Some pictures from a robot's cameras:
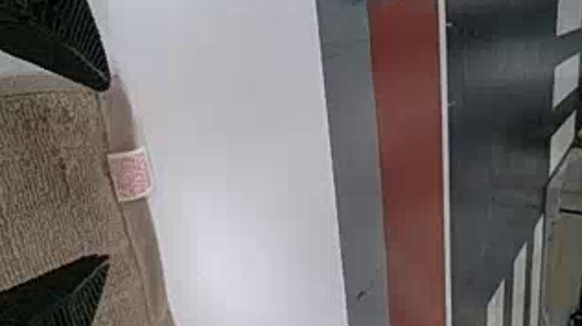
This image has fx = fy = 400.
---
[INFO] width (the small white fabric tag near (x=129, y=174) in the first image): 0.8 in
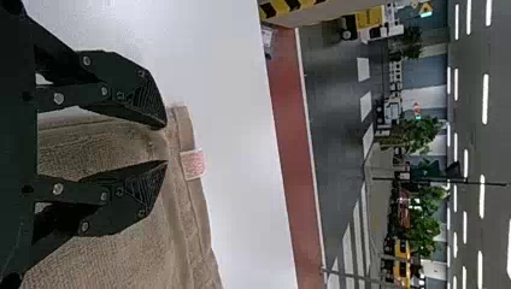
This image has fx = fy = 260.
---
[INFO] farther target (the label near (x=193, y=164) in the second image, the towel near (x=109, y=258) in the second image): The label
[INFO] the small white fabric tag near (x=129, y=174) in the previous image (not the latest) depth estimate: 8.5 in
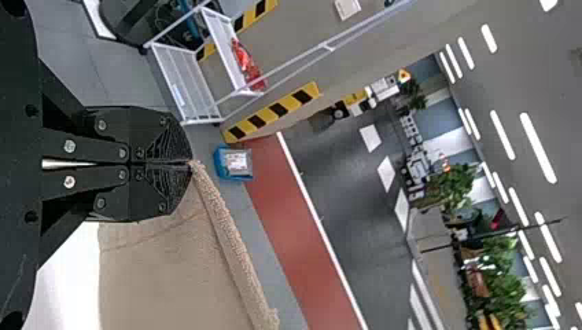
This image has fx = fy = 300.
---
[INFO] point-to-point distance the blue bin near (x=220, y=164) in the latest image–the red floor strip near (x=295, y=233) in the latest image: 38.6 in
